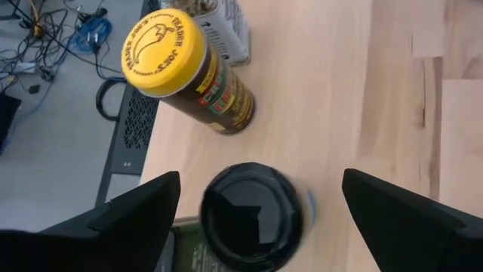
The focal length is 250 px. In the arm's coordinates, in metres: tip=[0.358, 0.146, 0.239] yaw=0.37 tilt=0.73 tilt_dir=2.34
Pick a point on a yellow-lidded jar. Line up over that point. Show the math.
Yellow-lidded jar: at (189, 72)
Spot straight below the gripper: (295, 197)
Error right in the image ≈ -0.036 m
Error up in the image ≈ 0.057 m
Image right, in the arm's axes = (cos(yaw), sin(yaw)) = (cos(0.37), sin(0.37)) = (0.932, 0.362)
Image up, in the arm's axes = (-sin(yaw), cos(yaw)) = (-0.362, 0.932)
Move = error right * image right + error up * image up = -0.036 * (0.932, 0.362) + 0.057 * (-0.362, 0.932) = (-0.054, 0.040) m
Target = tip + move = (0.358, 0.146) + (-0.054, 0.040) = (0.304, 0.186) m
Distance to move = sqrt((-0.054)^2 + 0.040^2) = 0.067 m
Already lined up (within 0.02 m)? 0.067 >= 0.02, so no
